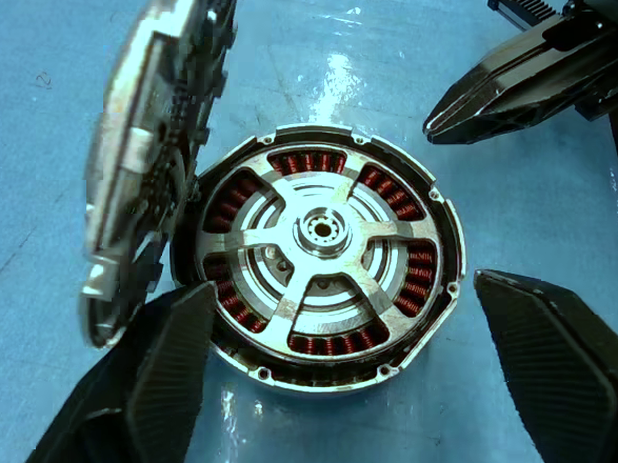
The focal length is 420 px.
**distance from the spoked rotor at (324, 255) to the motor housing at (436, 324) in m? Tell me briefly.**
Somewhere around 0.04 m.

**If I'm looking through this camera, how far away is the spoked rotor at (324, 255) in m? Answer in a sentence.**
I'd estimate 0.13 m.

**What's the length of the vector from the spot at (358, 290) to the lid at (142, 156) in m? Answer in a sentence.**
It's about 0.08 m.

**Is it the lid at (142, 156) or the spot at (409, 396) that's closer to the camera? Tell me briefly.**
Should be the lid at (142, 156).

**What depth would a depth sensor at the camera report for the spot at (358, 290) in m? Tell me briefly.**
0.13 m or so.

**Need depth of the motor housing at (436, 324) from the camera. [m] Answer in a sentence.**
The motor housing at (436, 324) sits about 0.12 m away.

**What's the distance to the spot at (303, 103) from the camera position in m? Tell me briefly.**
About 0.21 m from the camera.

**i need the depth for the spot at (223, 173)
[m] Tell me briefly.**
About 0.14 m.

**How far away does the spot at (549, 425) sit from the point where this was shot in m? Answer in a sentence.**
It's 0.07 m away.

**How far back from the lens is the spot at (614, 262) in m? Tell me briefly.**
Looks like 0.19 m.

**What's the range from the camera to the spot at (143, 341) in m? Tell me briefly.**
Around 0.07 m.

